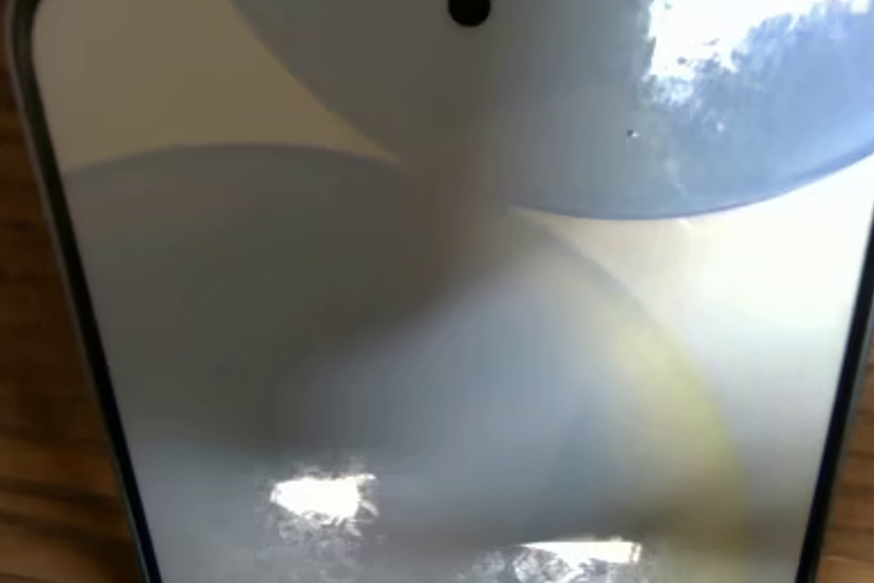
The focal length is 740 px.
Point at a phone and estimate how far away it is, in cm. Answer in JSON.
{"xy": [475, 205], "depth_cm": 6.4}
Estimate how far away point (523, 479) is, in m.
0.075
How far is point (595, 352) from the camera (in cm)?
6.9
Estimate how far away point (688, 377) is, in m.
0.070
